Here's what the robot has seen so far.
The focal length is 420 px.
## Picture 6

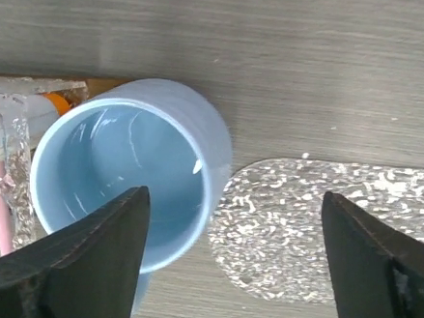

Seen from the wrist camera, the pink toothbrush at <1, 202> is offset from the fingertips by 123 mm to the left.
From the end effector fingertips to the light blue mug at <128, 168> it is 162 mm.
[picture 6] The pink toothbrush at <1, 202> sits 218 mm from the camera.
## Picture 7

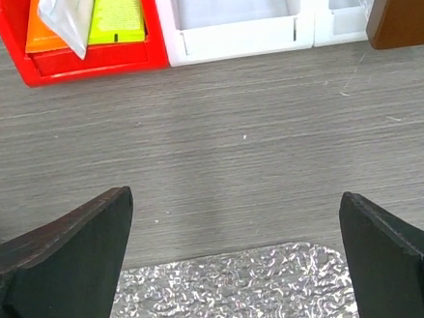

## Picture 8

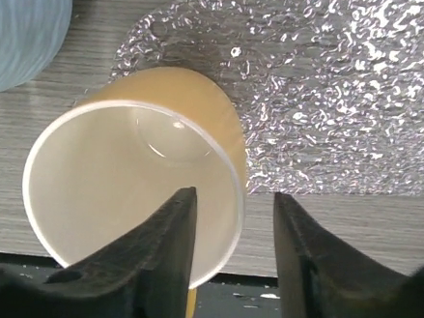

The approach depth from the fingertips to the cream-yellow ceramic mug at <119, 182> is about 36 mm.
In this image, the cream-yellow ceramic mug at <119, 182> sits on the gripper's left.
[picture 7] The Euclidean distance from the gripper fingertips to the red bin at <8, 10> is 269 mm.
